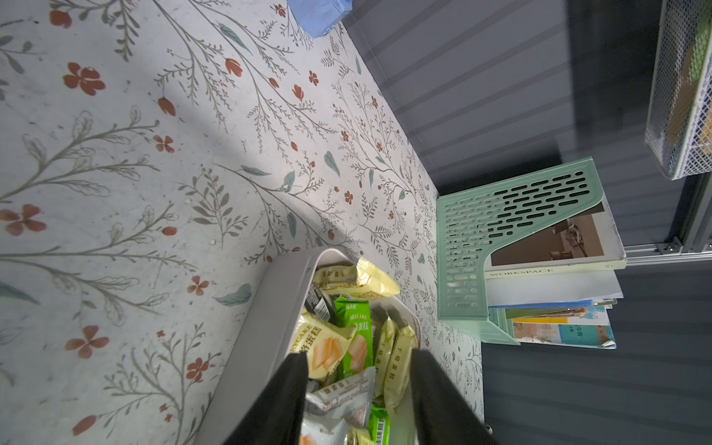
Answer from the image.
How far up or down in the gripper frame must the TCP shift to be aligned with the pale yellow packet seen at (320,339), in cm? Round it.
8 cm down
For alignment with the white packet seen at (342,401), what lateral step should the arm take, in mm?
10 mm left
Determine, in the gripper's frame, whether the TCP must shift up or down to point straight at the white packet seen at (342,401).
Down
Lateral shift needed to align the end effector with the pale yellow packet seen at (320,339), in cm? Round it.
3 cm left
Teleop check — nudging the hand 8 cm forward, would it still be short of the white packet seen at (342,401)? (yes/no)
No
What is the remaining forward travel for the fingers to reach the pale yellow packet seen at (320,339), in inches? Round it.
3 in
